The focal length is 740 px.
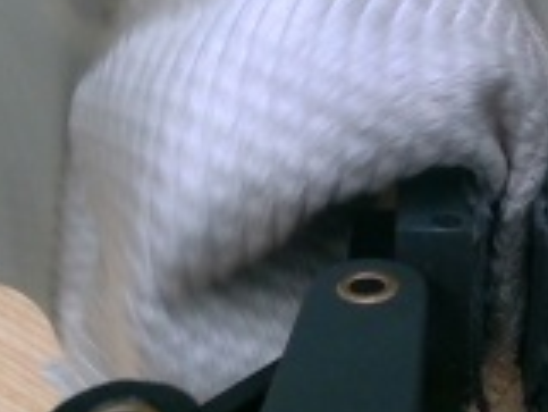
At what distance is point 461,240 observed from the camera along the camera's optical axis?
7.4cm

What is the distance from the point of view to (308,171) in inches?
3.22

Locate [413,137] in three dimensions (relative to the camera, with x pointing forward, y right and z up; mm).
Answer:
(80, 15, 8)

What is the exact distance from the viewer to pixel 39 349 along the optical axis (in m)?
0.168

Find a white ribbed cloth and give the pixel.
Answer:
[284, 83]

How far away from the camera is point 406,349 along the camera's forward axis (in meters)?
0.061

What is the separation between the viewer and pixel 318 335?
0.065 metres

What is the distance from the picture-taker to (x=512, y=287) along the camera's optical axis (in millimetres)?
85

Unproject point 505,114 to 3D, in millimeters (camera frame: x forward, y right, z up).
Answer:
(83, 27, 11)

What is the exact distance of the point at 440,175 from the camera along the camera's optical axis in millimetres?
83

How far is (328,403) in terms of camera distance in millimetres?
57
